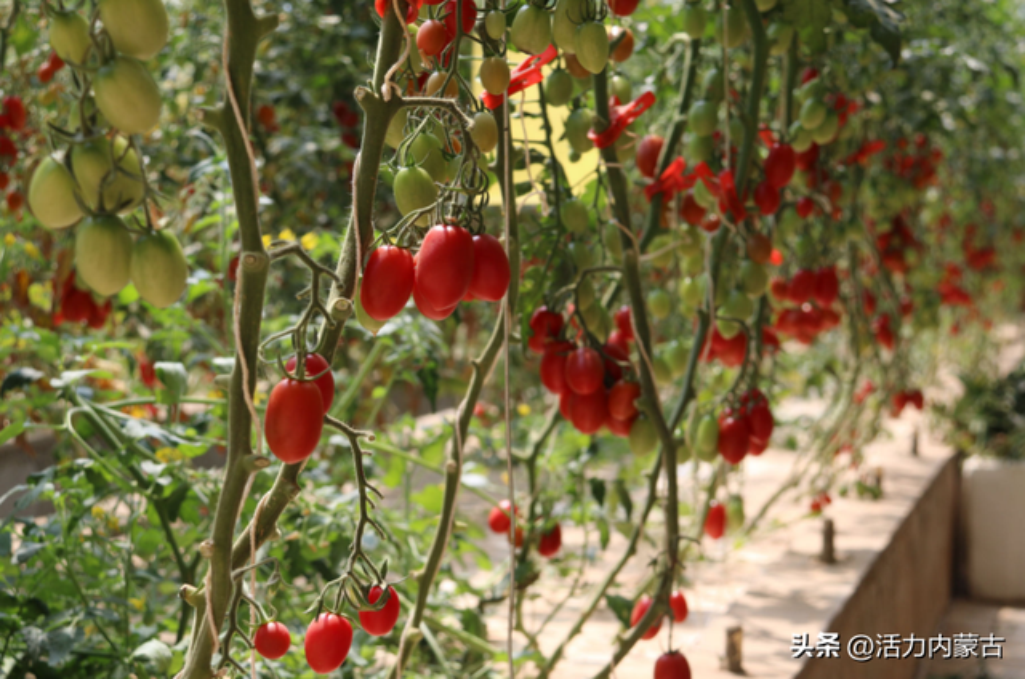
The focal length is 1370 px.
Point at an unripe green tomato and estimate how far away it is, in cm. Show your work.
Location: (103, 253)
Opposite edges: (100, 215), (108, 295)
Apparent span = √((108 − 100)² + (295 − 215)²) = 80 px
True span ≈ 3.8 cm
Depth = focal length × true span / apparent span = 1370 × 3.8 / 80 = 65.1 cm
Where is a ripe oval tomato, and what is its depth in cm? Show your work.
Location: (293, 420)
Opposite edges: (289, 463), (298, 381)
Apparent span = √((298 − 289)² + (463 − 381)²) = 82 px
True span ≈ 4.4 cm
Depth = focal length × true span / apparent span = 1370 × 4.4 / 82 = 73.5 cm
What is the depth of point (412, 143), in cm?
82.7
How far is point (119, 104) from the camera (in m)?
0.624
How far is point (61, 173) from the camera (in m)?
0.635
